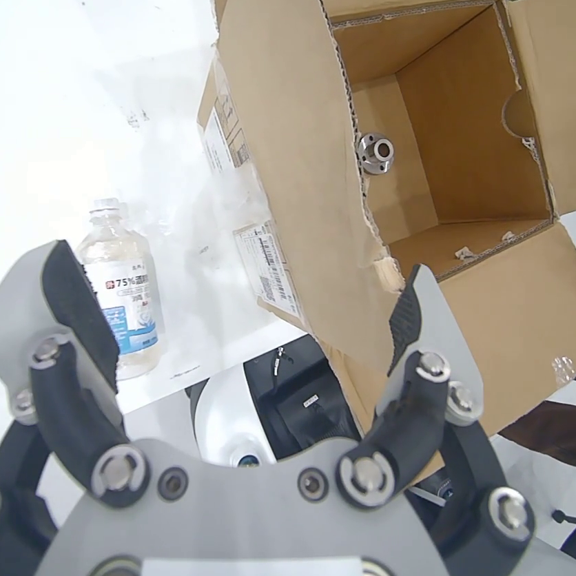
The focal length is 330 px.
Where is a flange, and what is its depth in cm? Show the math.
Location: (376, 153)
Edge pixels: (375, 133), (375, 176)
Size in the image = 176 - 133 = 43 px
Physical size ~ 5.6 cm
Depth = focal length * physical size / size in the image = 330 * 5.6 / 43 = 43.0 cm
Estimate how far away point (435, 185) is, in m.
0.457
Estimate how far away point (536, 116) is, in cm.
31.7
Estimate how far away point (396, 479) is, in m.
0.060
